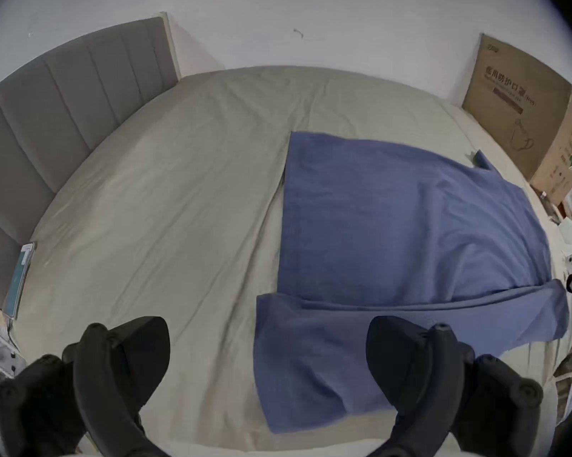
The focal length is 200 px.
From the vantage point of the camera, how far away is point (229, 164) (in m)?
0.288

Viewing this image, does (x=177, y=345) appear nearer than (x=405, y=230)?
Yes

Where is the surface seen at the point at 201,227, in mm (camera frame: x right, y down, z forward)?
(-98, -1, 223)

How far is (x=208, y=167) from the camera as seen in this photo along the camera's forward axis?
0.284 meters

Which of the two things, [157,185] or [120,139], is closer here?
[157,185]

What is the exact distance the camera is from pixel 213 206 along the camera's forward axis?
241 mm

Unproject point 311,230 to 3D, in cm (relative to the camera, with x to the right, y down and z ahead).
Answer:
(2.8, 0.2, 22.3)

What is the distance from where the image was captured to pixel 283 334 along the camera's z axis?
0.156 metres

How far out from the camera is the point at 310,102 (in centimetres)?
43.2

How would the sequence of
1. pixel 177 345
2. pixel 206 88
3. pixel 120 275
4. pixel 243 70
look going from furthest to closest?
pixel 243 70 → pixel 206 88 → pixel 120 275 → pixel 177 345

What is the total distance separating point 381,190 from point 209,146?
28.8cm

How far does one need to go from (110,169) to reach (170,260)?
303 mm

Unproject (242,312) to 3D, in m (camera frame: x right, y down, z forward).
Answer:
(-0.038, 0.076, 0.172)

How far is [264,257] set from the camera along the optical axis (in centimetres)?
20.4

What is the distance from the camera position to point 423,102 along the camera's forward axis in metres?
0.565

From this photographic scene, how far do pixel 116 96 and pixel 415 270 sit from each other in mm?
847

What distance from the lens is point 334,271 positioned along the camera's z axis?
197 millimetres

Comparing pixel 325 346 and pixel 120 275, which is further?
pixel 120 275

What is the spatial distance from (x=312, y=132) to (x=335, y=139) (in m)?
0.043

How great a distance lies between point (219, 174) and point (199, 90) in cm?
50.6

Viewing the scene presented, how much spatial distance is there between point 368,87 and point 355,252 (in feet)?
2.212

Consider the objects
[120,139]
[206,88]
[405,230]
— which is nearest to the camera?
[405,230]

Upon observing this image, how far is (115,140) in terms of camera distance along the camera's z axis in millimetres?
382
